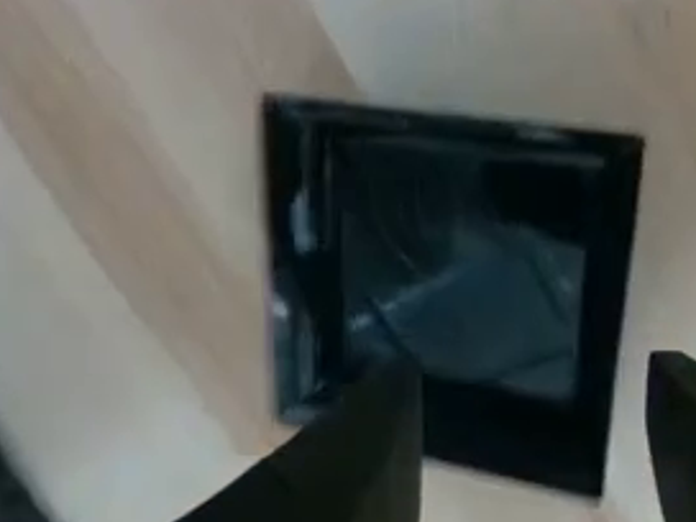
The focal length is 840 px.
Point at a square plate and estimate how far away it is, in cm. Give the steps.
Location: (456, 292)
Endpoints: (273, 276), (624, 318)
Size in the image = sqrt((624 - 273)^2 + (318 - 276)^2) = 354 px
Real size ≈ 6.6 cm
Depth = focal length * real size / size in the image = 840 * 6.6 / 354 = 15.7 cm
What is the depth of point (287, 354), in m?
0.162
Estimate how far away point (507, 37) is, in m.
0.133
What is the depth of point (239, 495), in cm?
6.8
